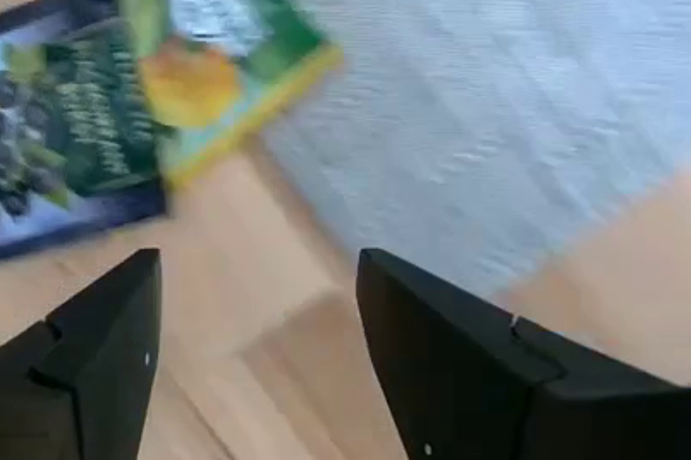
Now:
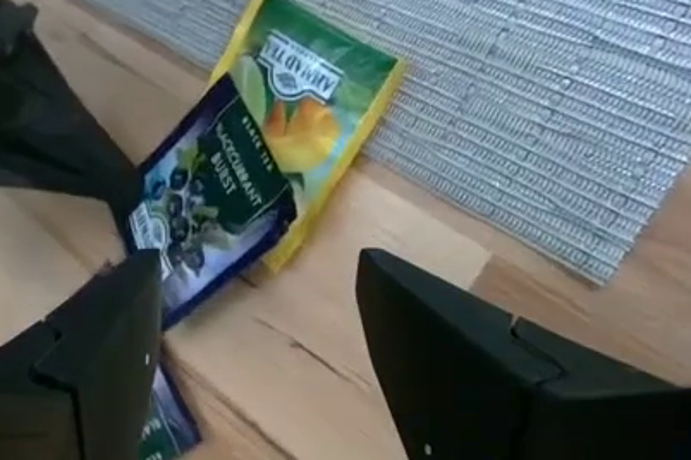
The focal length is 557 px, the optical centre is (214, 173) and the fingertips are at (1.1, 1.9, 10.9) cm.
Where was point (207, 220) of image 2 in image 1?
[44, 166]
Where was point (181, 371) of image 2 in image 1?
out of view
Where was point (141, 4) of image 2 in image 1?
out of view
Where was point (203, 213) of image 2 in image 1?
[40, 156]
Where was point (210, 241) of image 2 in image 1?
[43, 191]
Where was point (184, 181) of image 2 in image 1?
[15, 99]
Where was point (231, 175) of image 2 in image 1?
[88, 123]
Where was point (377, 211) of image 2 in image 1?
[247, 204]
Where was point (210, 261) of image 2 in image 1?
[37, 214]
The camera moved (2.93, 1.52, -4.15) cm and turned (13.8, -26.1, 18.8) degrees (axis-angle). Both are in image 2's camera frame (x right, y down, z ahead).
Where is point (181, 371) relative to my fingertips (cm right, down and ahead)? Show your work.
Same point in image 1: out of view, so can't triangulate
Depth by eye: about 19.9 cm
Right of the camera = (x - centre x) * depth / focal length = (181 - 214) * 19.9 / 557 = -1.2 cm
Down from the camera = (y - centre y) * depth / focal length = (371 - 173) * 19.9 / 557 = 7.1 cm
Offset = (right, down, depth) - fingertips = (-1.2, 7.1, 19.9) - (1.1, 1.9, 10.9) = (-2.3, 5.2, 9.0) cm
Between the fingers? no
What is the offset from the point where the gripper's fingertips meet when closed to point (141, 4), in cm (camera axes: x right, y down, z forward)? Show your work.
Same point in image 1: out of view, so can't triangulate
Depth by eye: about 22.3 cm
Right of the camera = (x - centre x) * depth / focal length = (141 - 214) * 22.3 / 557 = -2.9 cm
Down from the camera = (y - centre y) * depth / focal length = (4 - 173) * 22.3 / 557 = -6.8 cm
Offset = (right, down, depth) - fingertips = (-2.9, -6.8, 22.3) - (1.1, 1.9, 10.9) = (-4.0, -8.7, 11.4) cm
Between the fingers? no
